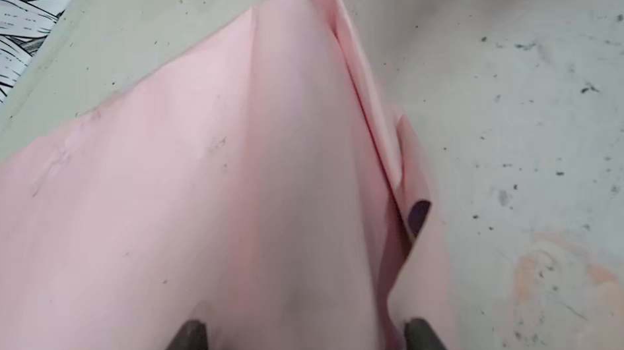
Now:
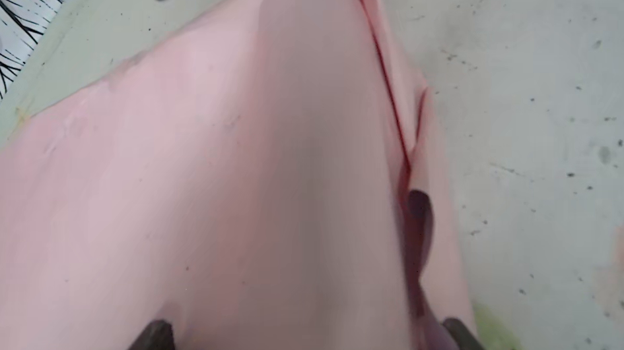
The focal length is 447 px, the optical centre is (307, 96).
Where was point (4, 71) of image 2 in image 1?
out of view
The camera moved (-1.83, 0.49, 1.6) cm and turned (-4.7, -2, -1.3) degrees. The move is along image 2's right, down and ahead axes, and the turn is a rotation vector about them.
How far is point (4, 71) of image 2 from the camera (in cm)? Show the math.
Same point in image 1: out of view, so can't triangulate
Depth by eye ≈ 40.5 cm
